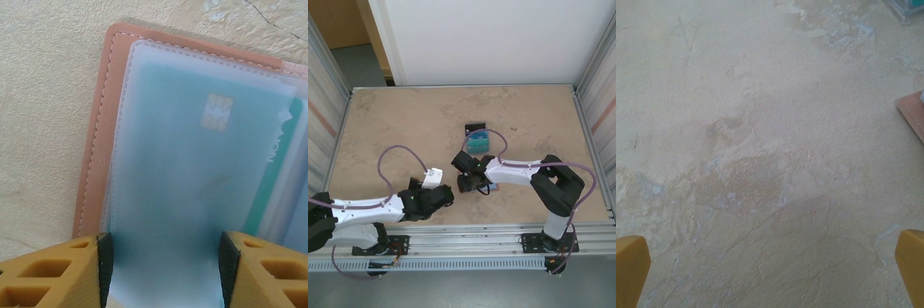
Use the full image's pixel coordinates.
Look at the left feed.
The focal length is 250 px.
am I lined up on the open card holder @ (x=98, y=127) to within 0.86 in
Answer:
no
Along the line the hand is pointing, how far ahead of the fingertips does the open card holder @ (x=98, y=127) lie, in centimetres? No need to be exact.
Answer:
about 2 cm
